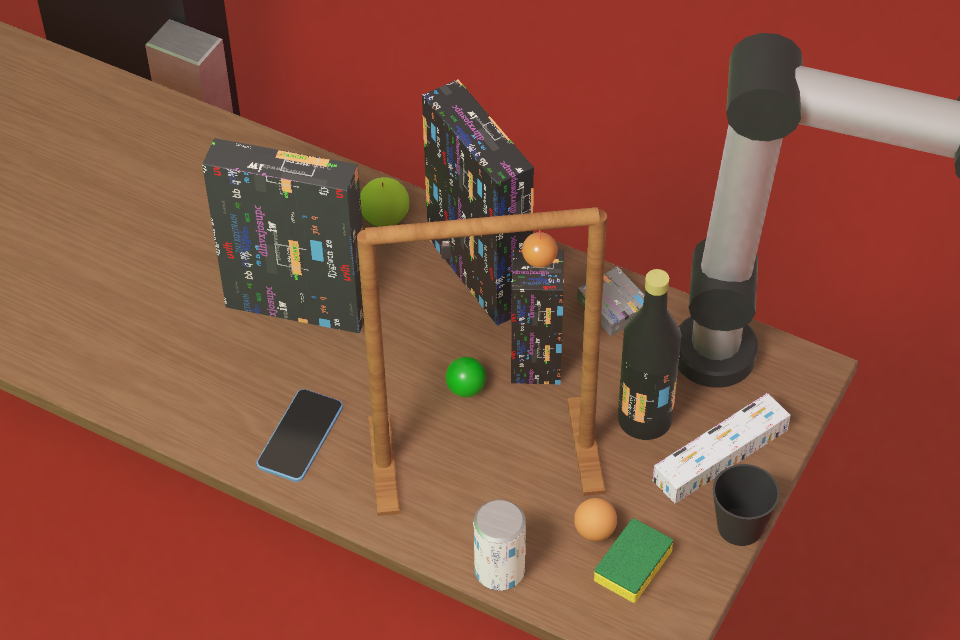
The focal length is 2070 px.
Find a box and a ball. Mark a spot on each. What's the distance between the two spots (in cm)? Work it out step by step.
Box: pixel (475, 188), depth ≈ 281.4 cm
Ball: pixel (595, 519), depth ≈ 270.1 cm
Offset in the image plane ≈ 46.7 cm
Depth offset = 281.4 − 270.1 = 11.3 cm
Straight-line distance = √(offset in the image plane² + depth offset²) = √(46.7² + 11.3²) = 48.0 cm
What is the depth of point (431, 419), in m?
2.869
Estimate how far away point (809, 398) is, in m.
2.886
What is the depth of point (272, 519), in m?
3.836
